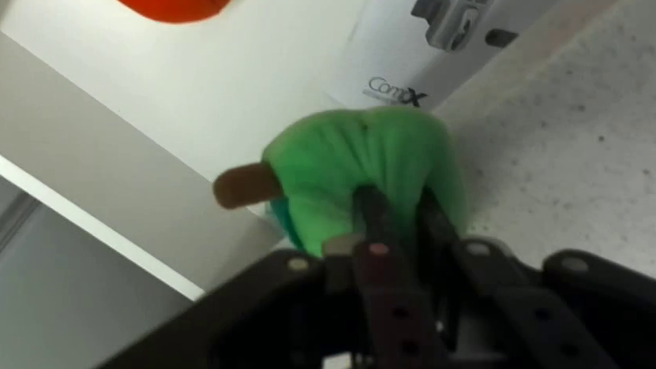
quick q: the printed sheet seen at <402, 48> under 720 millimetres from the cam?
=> Yes.
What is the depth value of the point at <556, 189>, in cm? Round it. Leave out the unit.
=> 21
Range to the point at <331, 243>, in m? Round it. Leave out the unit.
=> 0.16
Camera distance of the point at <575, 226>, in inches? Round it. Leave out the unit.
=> 9
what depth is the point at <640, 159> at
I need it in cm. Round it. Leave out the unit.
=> 20
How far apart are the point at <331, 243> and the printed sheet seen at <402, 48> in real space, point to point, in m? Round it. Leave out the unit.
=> 0.22
